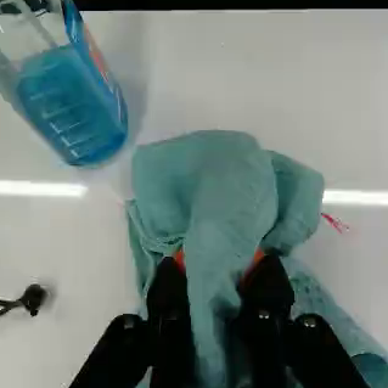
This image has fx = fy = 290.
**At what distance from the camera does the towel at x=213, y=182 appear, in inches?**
5.4

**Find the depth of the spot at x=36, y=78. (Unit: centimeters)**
15.7

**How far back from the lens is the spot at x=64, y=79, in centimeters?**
16.7

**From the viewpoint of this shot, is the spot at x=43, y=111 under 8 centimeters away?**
Nope

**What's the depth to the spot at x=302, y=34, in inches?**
10.9

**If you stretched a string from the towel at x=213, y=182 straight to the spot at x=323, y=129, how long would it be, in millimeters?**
151

